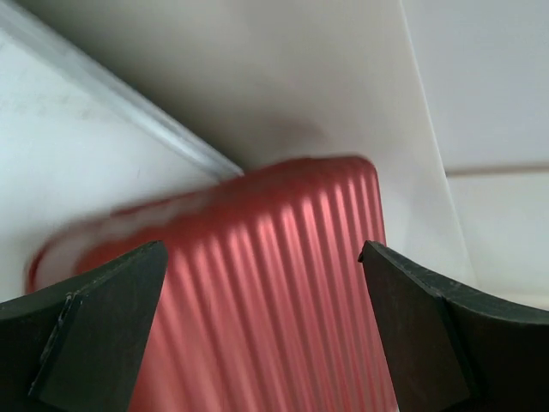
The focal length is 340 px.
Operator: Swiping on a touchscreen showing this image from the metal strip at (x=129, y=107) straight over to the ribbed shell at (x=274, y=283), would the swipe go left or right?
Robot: right
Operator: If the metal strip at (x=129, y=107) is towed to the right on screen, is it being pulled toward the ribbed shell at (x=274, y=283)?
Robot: yes
